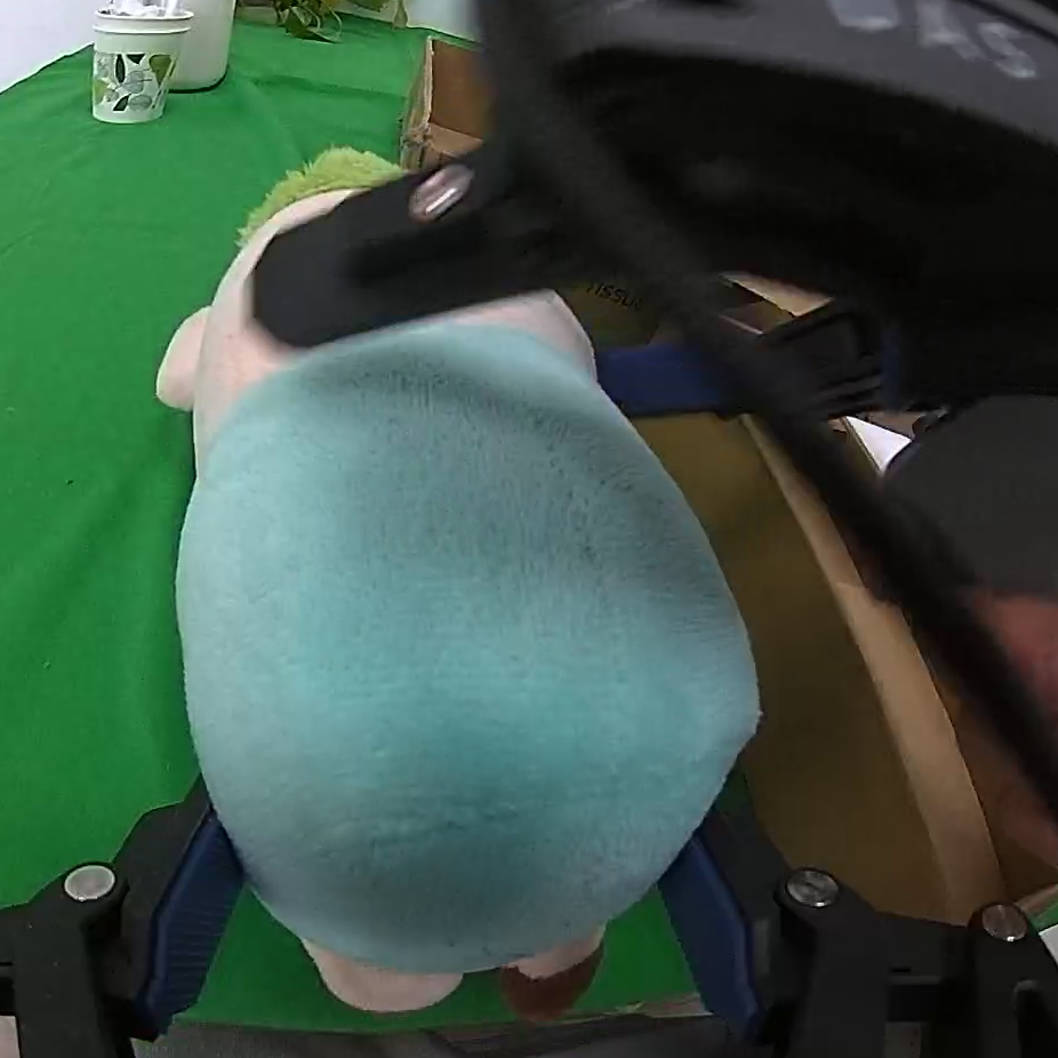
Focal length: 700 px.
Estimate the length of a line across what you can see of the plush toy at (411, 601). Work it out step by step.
True size ~ 7.2 cm
Endpoints: (192, 732), (653, 457)
Size in pixels = sqrt((653 - 192)**2 + (732 - 457)**2) = 537 px
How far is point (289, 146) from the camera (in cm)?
37.9
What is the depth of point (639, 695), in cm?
7.8
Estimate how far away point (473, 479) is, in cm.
8.4
